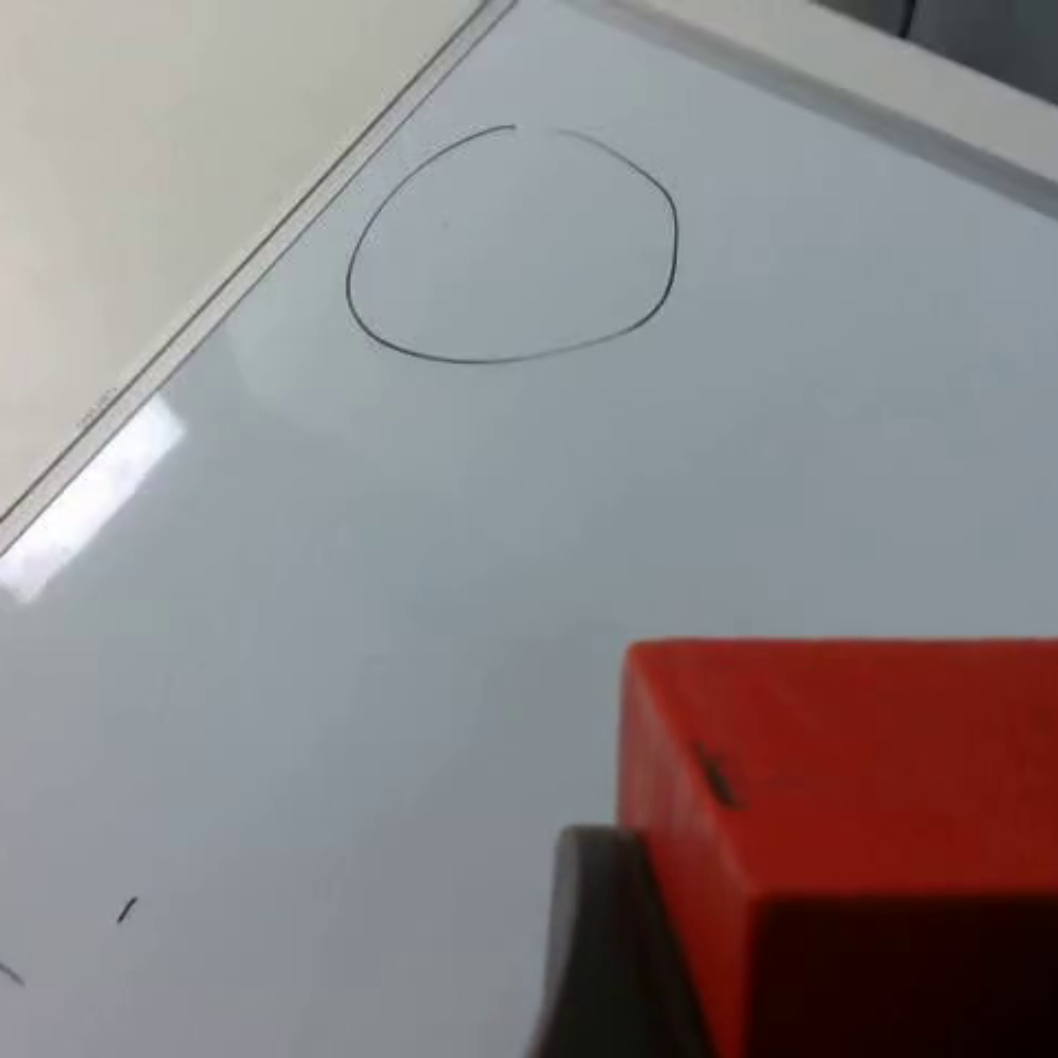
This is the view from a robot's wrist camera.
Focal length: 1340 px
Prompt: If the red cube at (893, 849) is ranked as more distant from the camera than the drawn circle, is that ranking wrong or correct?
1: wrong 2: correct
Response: 1

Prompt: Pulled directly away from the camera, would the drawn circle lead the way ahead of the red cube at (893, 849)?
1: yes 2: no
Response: 1

